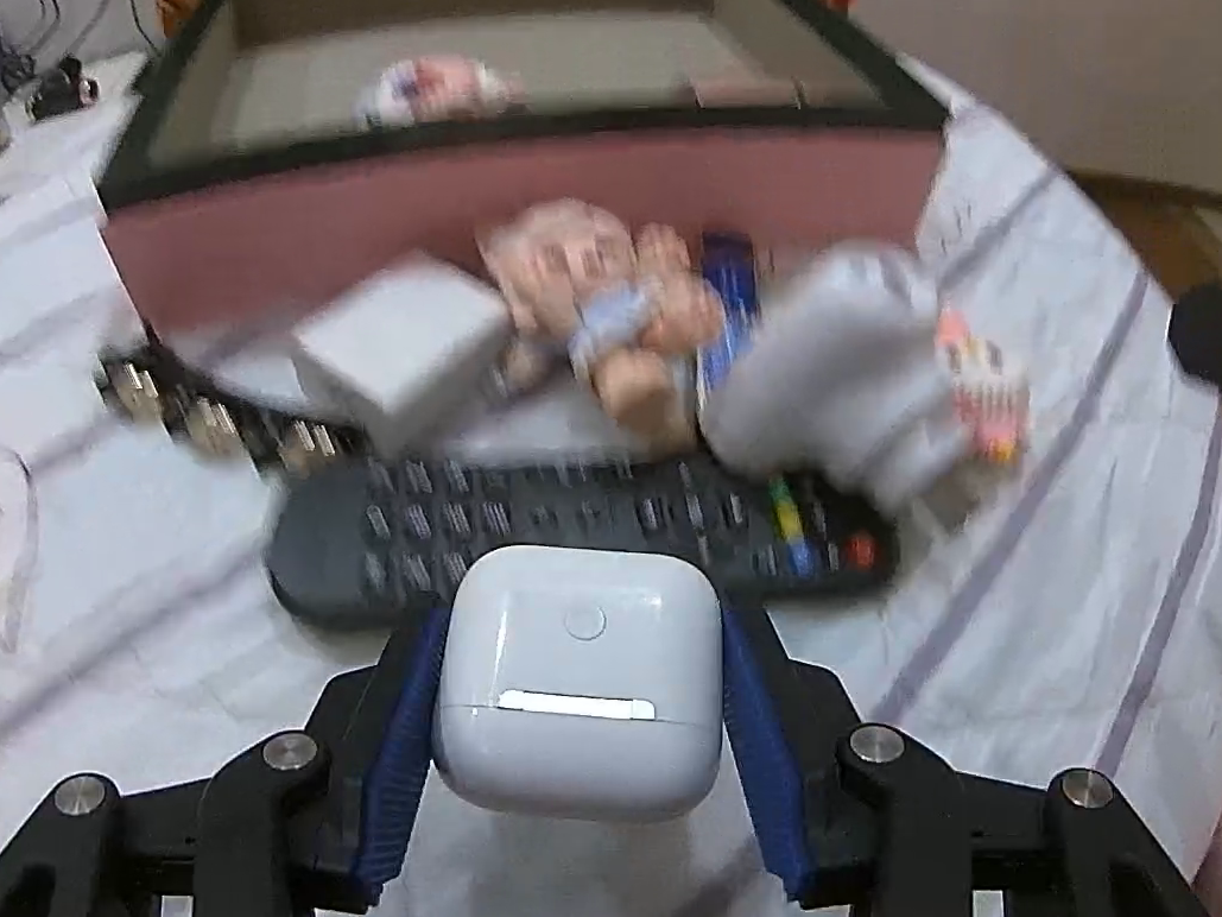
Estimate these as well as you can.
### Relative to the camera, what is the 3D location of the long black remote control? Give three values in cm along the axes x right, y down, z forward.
(-4.5, 2.7, 15.5)

